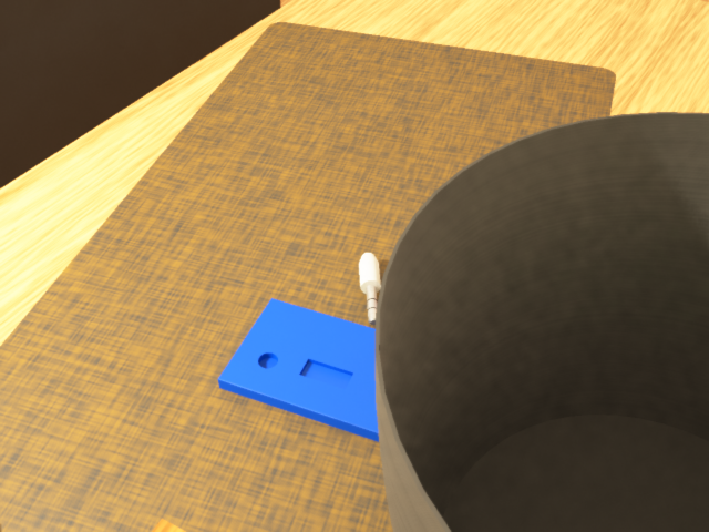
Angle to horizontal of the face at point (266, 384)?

0°

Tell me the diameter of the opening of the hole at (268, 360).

12 mm

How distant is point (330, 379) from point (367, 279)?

76 mm

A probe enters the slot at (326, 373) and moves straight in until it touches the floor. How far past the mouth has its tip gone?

3 mm

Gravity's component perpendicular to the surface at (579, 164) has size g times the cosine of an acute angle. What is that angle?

89°

